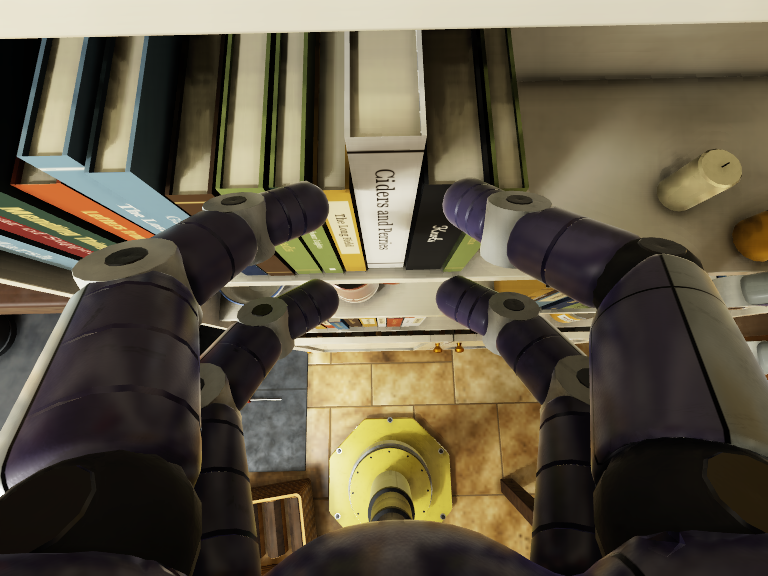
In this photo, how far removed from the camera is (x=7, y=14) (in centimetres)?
9.2

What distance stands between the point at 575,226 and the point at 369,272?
286 mm

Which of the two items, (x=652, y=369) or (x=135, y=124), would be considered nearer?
(x=652, y=369)

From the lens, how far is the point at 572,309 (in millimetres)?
710

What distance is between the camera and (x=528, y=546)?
1611mm

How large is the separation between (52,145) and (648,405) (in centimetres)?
26.3

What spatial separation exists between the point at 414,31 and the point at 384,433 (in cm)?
170.1

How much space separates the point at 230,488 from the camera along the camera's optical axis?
0.111 meters

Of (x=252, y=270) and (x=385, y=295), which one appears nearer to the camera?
(x=252, y=270)

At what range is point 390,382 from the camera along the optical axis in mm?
1764

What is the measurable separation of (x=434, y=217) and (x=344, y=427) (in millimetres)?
1654

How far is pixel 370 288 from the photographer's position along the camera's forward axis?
0.642m

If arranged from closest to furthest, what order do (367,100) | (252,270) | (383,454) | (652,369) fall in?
1. (652,369)
2. (367,100)
3. (252,270)
4. (383,454)

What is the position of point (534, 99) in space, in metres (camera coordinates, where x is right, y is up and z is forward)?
(0.189, 0.236, 0.443)

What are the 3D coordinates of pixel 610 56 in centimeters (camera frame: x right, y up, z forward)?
(26.7, 27.2, 41.6)

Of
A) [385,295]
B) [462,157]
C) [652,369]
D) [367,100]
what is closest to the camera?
[652,369]

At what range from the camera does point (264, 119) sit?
0.699 feet

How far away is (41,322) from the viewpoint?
3.546ft

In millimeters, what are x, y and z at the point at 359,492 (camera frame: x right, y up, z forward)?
(-105, -878, 1516)

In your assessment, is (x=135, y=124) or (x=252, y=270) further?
(x=252, y=270)

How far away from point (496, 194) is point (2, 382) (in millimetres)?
1510

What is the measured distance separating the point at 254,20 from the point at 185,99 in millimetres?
163

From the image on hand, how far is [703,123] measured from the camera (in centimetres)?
43.5
